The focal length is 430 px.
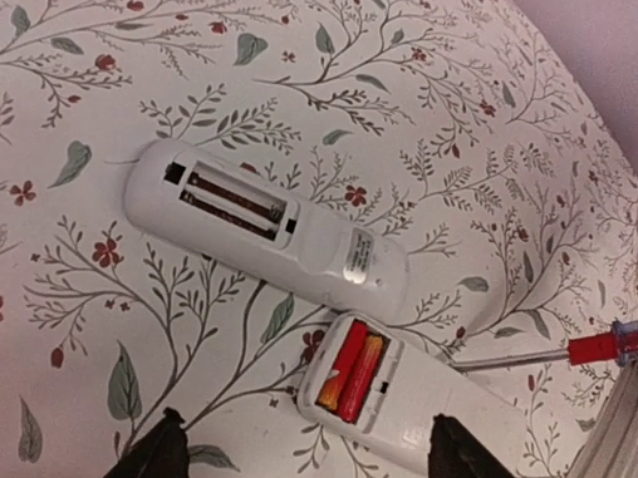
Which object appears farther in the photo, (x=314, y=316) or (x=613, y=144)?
(x=613, y=144)

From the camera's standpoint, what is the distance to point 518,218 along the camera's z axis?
0.977 ft

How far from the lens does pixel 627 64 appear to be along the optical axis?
0.45 meters

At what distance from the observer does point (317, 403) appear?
175 millimetres

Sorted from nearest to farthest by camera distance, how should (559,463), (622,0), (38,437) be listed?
(38,437) < (559,463) < (622,0)

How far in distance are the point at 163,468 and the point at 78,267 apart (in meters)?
0.12

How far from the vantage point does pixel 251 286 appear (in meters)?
0.19

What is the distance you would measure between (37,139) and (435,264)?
8.85 inches

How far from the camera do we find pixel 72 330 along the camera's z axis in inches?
6.00

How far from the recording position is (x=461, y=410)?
198 millimetres

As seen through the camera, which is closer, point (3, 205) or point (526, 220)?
point (3, 205)

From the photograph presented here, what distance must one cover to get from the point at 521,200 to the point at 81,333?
0.31m

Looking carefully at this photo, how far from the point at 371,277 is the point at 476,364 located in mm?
94

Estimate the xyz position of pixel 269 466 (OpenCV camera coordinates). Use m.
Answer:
(-0.021, 0.098, 0.167)

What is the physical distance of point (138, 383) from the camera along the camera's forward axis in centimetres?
15.7

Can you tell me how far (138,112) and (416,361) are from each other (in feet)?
0.61

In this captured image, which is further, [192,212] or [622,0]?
[622,0]

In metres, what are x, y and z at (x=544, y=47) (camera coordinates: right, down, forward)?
(0.296, -0.246, 0.467)

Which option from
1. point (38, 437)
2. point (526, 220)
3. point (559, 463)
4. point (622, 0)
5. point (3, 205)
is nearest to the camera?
point (38, 437)

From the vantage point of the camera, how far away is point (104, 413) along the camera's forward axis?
14.7 cm

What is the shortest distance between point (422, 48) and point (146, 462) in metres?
0.35

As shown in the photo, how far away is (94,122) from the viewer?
7.37 inches

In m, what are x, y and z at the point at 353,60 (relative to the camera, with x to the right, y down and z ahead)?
(0.025, -0.125, 0.282)
